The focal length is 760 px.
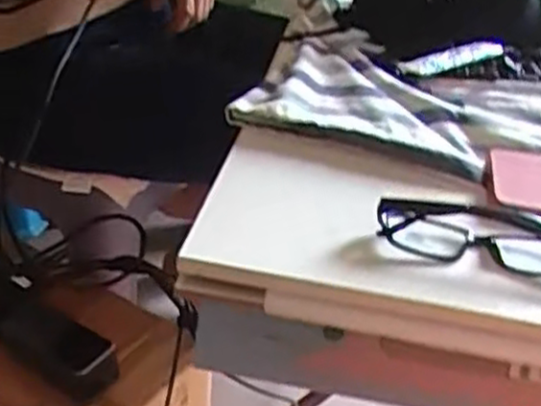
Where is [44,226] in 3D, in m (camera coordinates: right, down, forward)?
(-0.390, 0.041, 1.310)

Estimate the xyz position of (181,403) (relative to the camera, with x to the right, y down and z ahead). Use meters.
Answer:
(-0.098, 0.222, 0.844)

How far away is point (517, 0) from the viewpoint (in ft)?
2.750

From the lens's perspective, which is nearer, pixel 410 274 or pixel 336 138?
pixel 410 274

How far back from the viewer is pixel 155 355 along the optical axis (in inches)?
33.17

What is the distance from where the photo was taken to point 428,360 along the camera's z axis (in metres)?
0.555

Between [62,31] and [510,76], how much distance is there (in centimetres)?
48.9

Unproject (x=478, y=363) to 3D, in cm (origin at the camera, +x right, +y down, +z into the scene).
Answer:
(15.0, 11.6, 55.4)

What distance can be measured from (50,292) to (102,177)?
0.148 meters

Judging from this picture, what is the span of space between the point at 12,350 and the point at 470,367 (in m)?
0.497

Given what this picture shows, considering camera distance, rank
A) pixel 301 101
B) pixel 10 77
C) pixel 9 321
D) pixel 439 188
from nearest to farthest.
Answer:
pixel 439 188 < pixel 301 101 < pixel 9 321 < pixel 10 77

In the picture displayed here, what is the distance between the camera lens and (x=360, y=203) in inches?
21.82

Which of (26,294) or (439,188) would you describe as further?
(26,294)

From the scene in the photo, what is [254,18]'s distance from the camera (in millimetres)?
952

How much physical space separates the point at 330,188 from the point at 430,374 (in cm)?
15.5

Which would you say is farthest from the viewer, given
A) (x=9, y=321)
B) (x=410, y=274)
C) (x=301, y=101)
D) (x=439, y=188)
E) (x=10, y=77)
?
(x=10, y=77)

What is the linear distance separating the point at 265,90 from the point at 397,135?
0.118 meters

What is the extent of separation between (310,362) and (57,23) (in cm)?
50.2

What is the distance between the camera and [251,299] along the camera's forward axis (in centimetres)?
46.8

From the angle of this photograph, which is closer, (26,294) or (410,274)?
(410,274)

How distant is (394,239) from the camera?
1.607ft

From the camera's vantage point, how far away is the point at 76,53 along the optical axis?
2.854ft

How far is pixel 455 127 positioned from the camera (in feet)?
2.024
